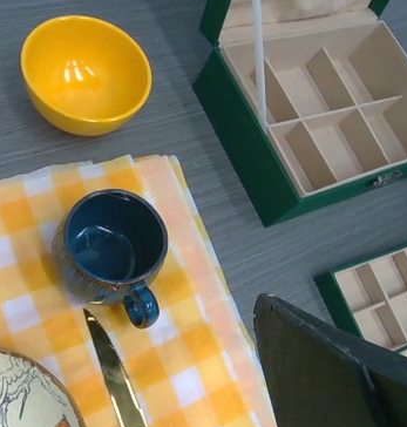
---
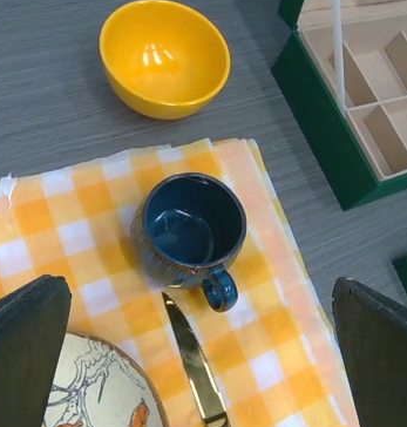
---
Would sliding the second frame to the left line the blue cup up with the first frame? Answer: yes
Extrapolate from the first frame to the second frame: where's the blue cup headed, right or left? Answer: right
